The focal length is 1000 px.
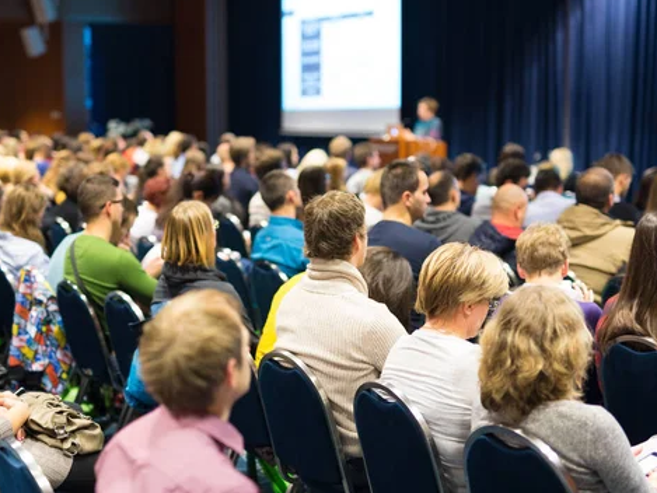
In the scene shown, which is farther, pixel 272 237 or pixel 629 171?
pixel 629 171

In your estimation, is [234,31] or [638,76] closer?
[638,76]

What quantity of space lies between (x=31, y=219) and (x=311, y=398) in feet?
10.4

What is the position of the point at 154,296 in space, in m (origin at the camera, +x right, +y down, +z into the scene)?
(-0.76, 0.22, 4.35)

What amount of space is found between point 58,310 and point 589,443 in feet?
10.6

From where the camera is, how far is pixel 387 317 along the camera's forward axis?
10.6 ft

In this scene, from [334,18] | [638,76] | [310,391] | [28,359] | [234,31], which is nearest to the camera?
[310,391]

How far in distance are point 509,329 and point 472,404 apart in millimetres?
373

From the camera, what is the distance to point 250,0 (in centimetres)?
1864

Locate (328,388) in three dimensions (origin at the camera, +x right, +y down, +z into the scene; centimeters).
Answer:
(0, 46, 324)

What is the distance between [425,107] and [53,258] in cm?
813

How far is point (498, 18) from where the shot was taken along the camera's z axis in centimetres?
1342

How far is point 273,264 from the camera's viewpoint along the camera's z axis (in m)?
5.43

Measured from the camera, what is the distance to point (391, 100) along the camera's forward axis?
1478 centimetres

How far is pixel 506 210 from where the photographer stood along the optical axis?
5.54 m

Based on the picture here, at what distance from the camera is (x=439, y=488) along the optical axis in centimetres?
270

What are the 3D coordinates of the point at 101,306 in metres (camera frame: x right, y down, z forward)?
(-1.15, 0.30, 5.06)

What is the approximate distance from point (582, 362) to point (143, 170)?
23.9 feet

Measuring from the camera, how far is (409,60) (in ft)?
48.3

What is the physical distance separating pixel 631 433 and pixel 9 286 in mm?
3303

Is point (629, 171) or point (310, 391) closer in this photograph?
point (310, 391)

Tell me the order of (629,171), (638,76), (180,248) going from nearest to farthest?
(180,248), (629,171), (638,76)

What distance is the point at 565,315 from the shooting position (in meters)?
2.38
